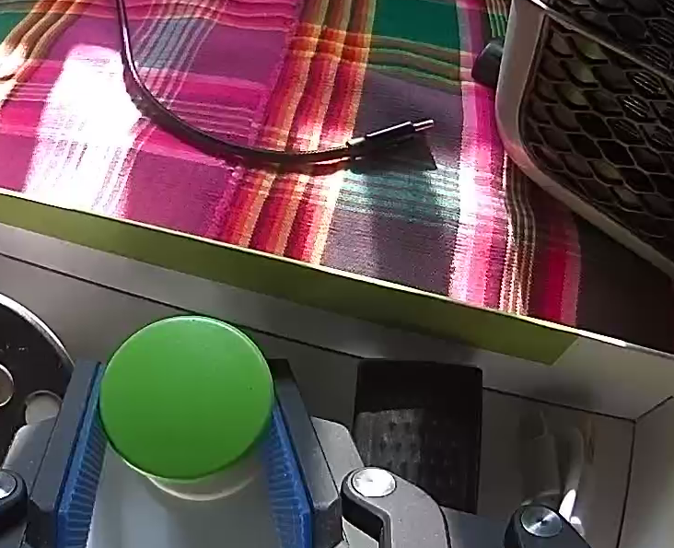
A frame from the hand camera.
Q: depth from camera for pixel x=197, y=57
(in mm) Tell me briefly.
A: Depth: 200 millimeters.
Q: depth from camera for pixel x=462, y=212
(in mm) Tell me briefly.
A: Depth: 166 millimeters.
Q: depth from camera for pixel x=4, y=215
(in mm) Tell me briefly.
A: Depth: 126 millimeters.
